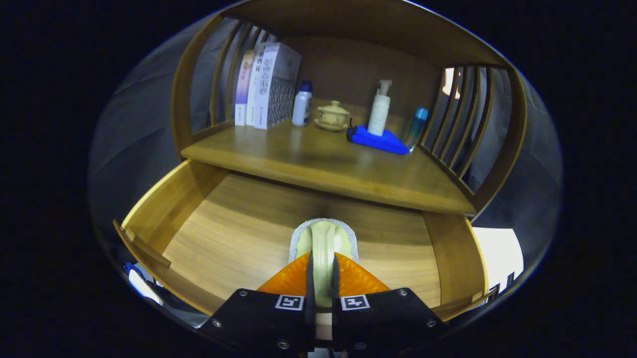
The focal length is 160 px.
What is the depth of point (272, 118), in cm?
33.4
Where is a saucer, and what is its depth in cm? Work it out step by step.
Position in the image: (330, 127)
Opposite edges: (314, 123), (346, 128)
Span in pixels = sqrt((346 - 314)^2 + (128 - 123)^2) = 32 px
True span: about 7.8 cm
Depth = focal length * true span / span in pixels = 160 * 7.8 / 32 = 39.0 cm
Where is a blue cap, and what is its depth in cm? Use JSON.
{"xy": [306, 87], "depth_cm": 30.9}
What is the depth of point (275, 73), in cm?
24.7
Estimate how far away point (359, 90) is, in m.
0.391
